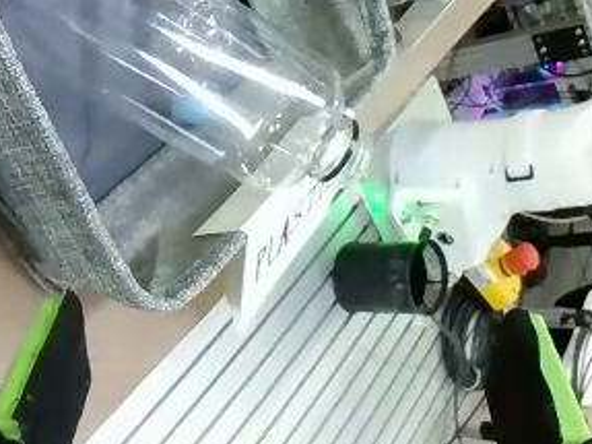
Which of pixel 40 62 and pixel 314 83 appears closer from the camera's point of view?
pixel 40 62

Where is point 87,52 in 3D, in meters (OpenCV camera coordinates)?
(-0.123, -0.099, 0.423)

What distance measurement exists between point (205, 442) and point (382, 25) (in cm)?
40.9

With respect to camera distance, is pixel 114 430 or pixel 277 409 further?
pixel 277 409

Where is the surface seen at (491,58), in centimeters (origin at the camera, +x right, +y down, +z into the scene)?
(57.4, -46.2, 208.7)

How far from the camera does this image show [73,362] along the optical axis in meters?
0.140

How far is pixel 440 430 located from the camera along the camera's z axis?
1.031 m

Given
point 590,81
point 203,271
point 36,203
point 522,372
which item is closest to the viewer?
point 522,372

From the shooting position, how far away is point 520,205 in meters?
0.821

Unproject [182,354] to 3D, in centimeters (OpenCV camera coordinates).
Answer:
(-10.0, 12.0, 66.2)

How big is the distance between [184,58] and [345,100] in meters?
0.111

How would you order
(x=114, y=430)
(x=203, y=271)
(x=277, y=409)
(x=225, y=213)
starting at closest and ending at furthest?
(x=203, y=271), (x=225, y=213), (x=114, y=430), (x=277, y=409)

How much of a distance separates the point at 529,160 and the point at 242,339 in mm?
360

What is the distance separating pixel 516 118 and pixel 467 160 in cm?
7.5

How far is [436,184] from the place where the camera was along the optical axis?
0.853 meters

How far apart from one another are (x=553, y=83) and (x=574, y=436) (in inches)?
81.33

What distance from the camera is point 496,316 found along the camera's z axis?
1.055 meters

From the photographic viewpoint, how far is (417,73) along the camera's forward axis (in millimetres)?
724

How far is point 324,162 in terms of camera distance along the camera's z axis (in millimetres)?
473

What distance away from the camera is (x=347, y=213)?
2.802ft

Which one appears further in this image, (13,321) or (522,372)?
(13,321)

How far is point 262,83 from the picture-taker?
19.84 inches

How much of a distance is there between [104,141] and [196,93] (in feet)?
0.251
